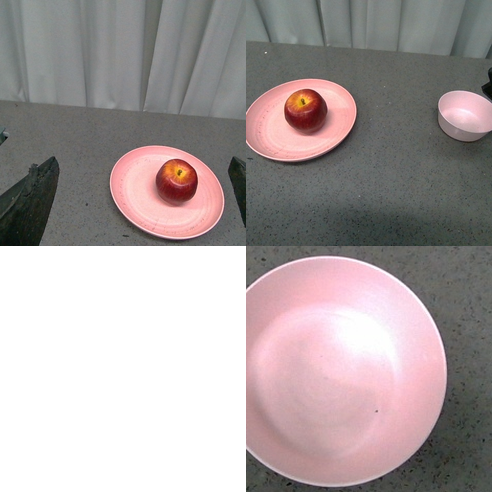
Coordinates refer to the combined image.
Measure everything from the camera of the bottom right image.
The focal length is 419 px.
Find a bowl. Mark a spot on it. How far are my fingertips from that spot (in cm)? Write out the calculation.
Where the fingertips would meet: pixel (381, 427), depth: about 10.0 cm
Bowl: pixel (327, 371), depth: about 25.7 cm
Ahead = object depth - fingertip depth = 25.7 - 10.0 = 15.7 cm
Right of the fingertips: about -2.1 cm
Down from the fingertips: about 0.0 cm
Distance = sqrt(ahead^2 + right^2 + down^2) = sqrt(15.7^2 + (-2.1)^2 + 0.0^2) = 15.8 cm
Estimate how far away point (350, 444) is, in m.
0.245
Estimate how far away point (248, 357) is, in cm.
23.8
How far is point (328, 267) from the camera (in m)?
0.236
